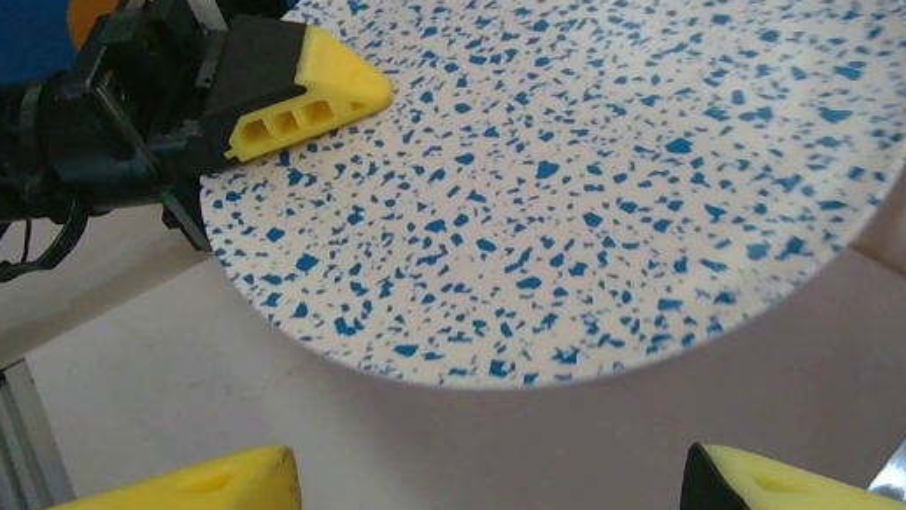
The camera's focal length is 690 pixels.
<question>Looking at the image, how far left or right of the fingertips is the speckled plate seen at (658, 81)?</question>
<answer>Right: 2.3 in.</answer>
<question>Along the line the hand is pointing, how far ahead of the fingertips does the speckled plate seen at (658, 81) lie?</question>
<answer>6.6 in.</answer>
